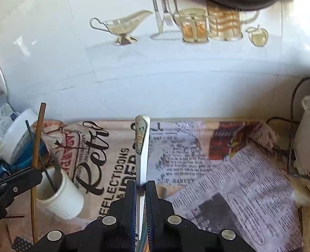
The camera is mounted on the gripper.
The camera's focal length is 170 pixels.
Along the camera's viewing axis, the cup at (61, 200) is 27.4 cm out.
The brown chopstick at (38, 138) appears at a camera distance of 17.9 cm.
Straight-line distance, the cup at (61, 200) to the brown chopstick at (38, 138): 16.3 cm.
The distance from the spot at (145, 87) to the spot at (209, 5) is 23.9 cm.
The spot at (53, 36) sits 32.9 cm from the camera.
